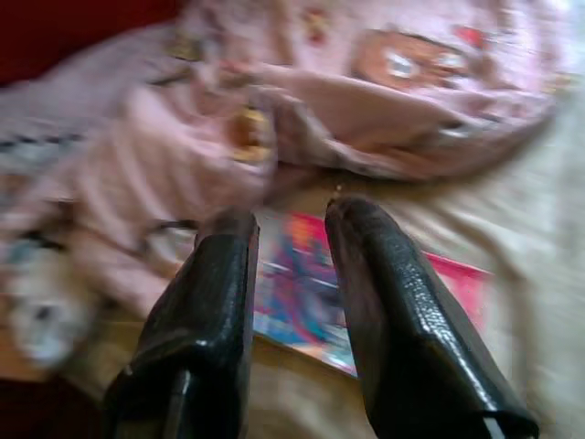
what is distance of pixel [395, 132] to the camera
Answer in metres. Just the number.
0.426
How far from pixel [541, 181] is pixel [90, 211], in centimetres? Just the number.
50.9
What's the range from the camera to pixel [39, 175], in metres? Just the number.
0.436
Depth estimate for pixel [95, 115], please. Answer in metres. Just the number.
0.508
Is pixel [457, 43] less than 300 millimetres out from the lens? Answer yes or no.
no
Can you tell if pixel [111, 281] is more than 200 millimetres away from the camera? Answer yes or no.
yes
